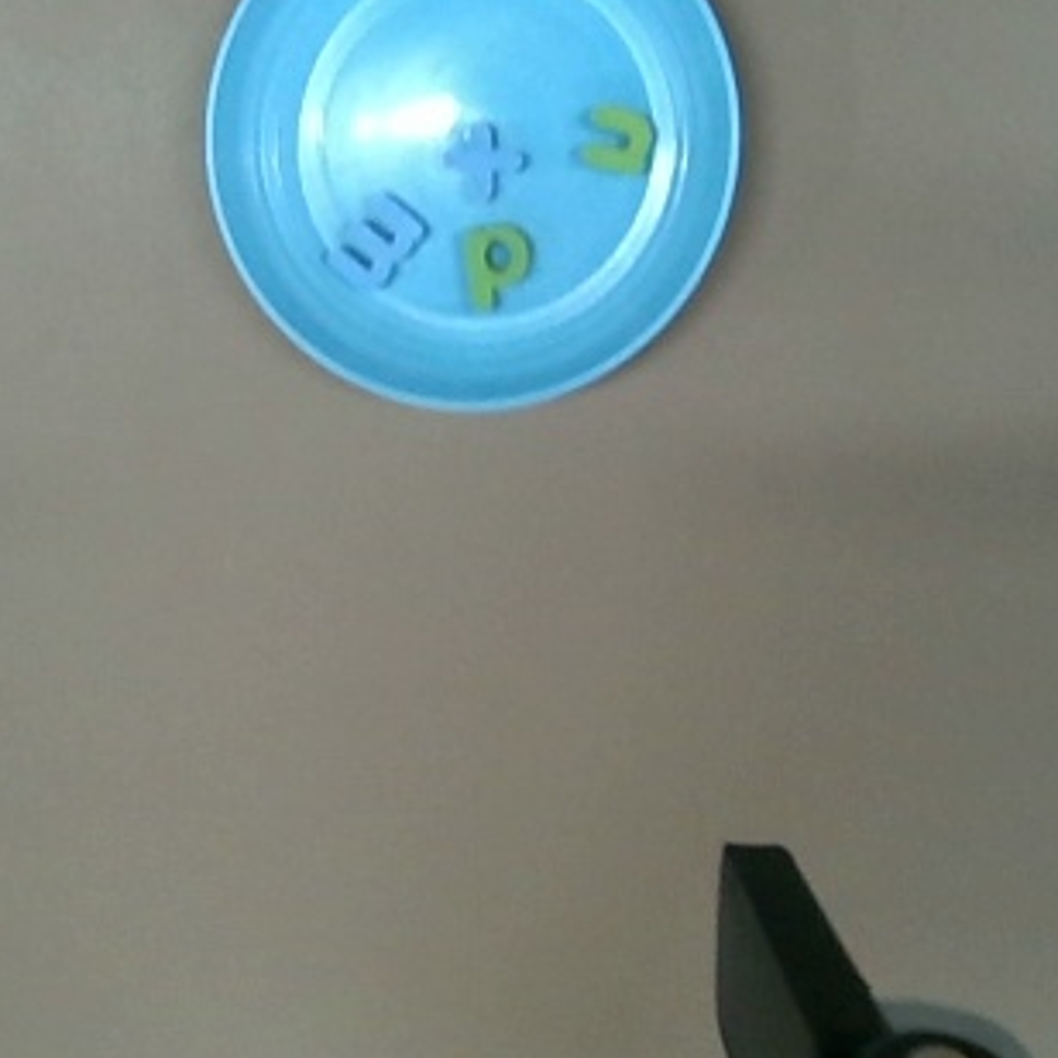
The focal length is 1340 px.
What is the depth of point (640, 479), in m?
0.532
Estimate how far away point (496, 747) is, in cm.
56.4
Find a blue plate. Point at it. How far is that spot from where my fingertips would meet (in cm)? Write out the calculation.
Where the fingertips would meet: pixel (325, 920), depth ≈ 16.4 cm
Blue plate: pixel (479, 118), depth ≈ 51.1 cm
Ahead = object depth - fingertip depth = 51.1 - 16.4 = 34.7 cm
Right of the fingertips ≈ 3.7 cm
Down from the fingertips ≈ -17.7 cm
Distance = sqrt(ahead^2 + right^2 + down^2) = sqrt(34.7^2 + 3.7^2 + (-17.7)^2) = 39.1 cm
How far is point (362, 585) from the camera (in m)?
0.560
